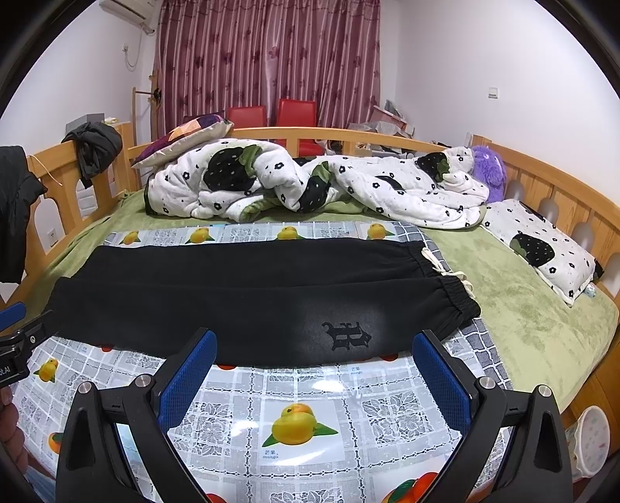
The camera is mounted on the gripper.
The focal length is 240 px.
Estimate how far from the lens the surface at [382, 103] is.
82.4 in.

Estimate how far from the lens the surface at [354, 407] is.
10.5 in.

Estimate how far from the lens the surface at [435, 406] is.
10.0 in.

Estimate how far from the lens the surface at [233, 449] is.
8.1 in.

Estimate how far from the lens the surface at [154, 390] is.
2.4 in.

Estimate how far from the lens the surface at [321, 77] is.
72.5 in.

